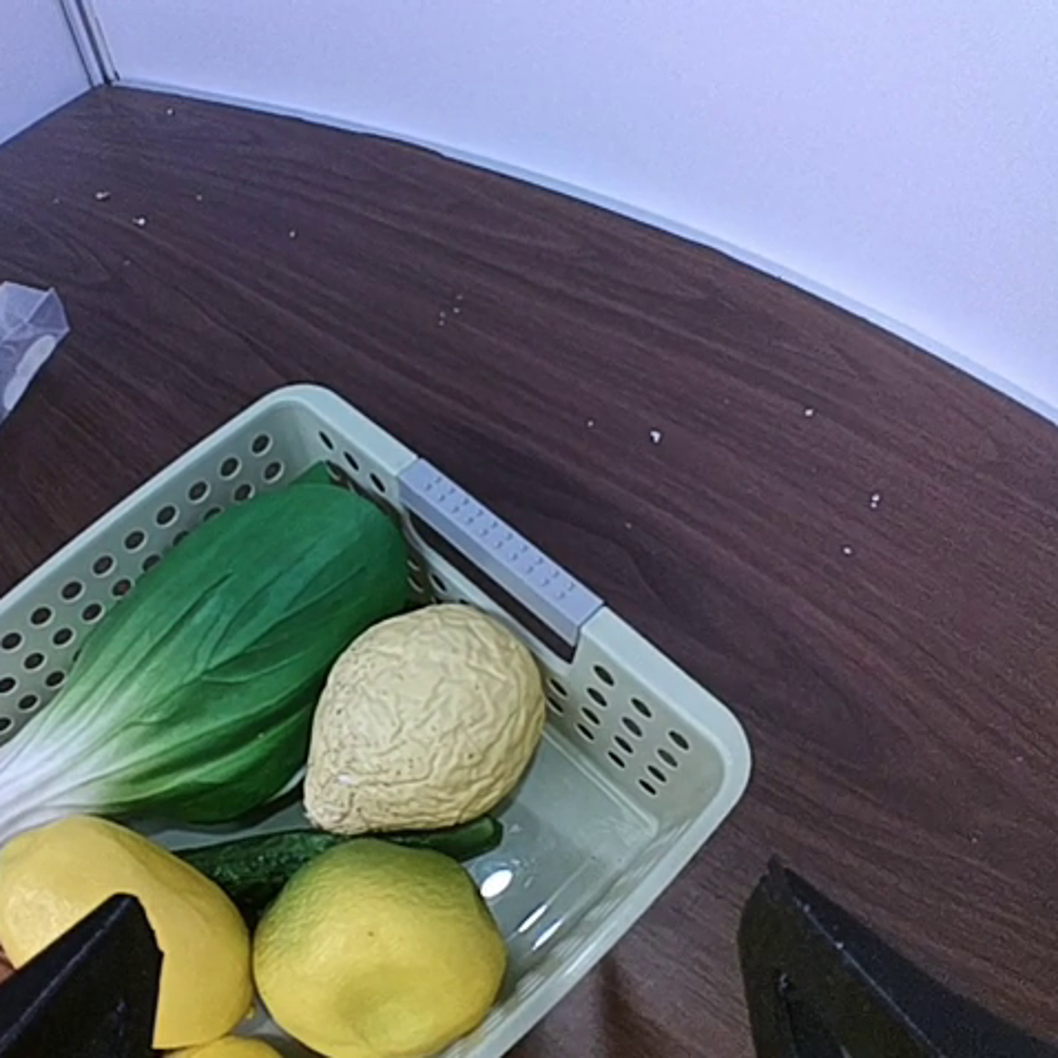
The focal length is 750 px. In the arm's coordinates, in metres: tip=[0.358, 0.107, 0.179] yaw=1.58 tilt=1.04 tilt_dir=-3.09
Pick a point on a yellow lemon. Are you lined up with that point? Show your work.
Yellow lemon: pixel (377, 950)
Going straight down, the gripper lands at: (480, 961)
Error right in the image ~ -0.026 m
Error up in the image ~ 0.003 m
Image right, in the arm's axes = (cos(yaw), sin(yaw)) = (cos(1.58), sin(1.58)) = (-0.009, 1.000)
Image up, in the arm's axes = (-sin(yaw), cos(yaw)) = (-1.000, -0.009)
Move = error right * image right + error up * image up = -0.026 * (-0.009, 1.000) + 0.003 * (-1.000, -0.009) = (-0.003, -0.026) m
Goal = tip + move = (0.358, 0.107) + (-0.003, -0.026) = (0.355, 0.081) m
Length of the move = sqrt((-0.003)**2 + (-0.026)**2) = 0.026 m
Lined up (within 0.02 m)? 0.026 >= 0.02, so no
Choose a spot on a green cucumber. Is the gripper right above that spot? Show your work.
Green cucumber: pixel (249, 868)
Going straight down, the gripper lands at: (480, 961)
Error right in the image ~ -0.077 m
Error up in the image ~ 0.032 m
Image right, in the arm's axes = (cos(yaw), sin(yaw)) = (cos(1.58), sin(1.58)) = (-0.009, 1.000)
Image up, in the arm's axes = (-sin(yaw), cos(yaw)) = (-1.000, -0.009)
Move = error right * image right + error up * image up = -0.077 * (-0.009, 1.000) + 0.032 * (-1.000, -0.009) = (-0.031, -0.077) m
Goal = tip + move = (0.358, 0.107) + (-0.031, -0.077) = (0.327, 0.030) m
Length of the move = sqrt((-0.031)**2 + (-0.077)**2) = 0.083 m
Lined up (within 0.02 m)? 0.083 >= 0.02, so no
